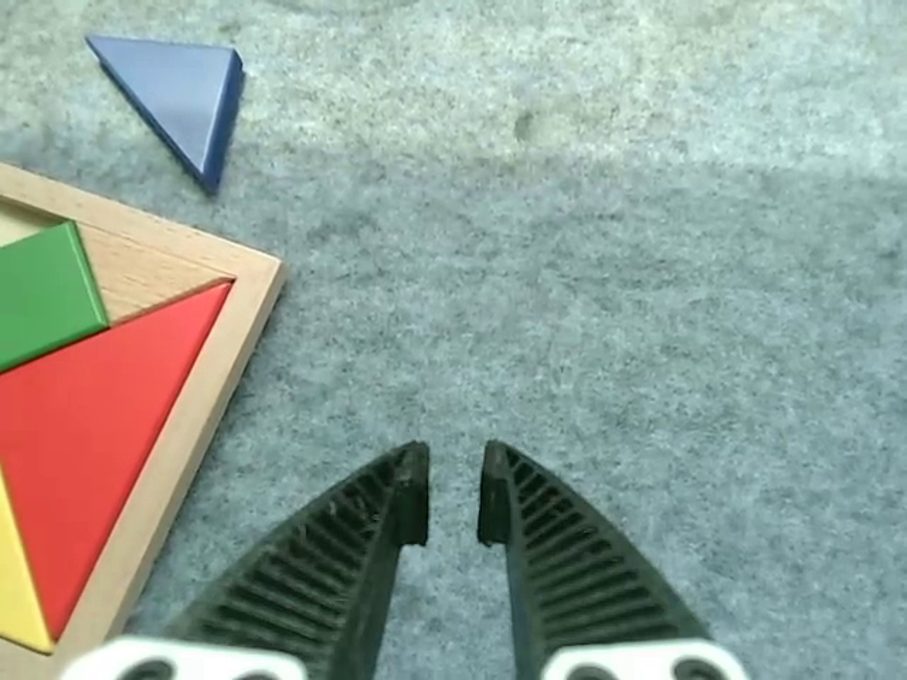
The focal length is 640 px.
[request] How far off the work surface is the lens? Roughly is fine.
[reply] The camera is at 17 centimeters.
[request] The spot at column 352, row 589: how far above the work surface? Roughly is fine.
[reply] It's 8 centimeters up.
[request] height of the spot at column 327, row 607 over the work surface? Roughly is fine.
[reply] It's 8 centimeters up.
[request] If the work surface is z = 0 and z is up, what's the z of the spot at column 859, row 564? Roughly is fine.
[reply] It's 0 centimeters up.
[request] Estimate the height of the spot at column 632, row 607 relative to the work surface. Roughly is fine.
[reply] It's 8 centimeters up.
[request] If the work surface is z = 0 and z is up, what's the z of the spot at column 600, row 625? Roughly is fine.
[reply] Its height is 8 centimeters.
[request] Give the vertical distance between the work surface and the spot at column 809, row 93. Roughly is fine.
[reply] Its height is 0 centimeters.
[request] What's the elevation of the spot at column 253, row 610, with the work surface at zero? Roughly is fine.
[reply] Its height is 8 centimeters.
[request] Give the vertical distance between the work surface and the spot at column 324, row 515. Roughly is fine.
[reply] It's 7 centimeters up.
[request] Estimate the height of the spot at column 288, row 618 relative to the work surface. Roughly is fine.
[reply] It's 8 centimeters up.
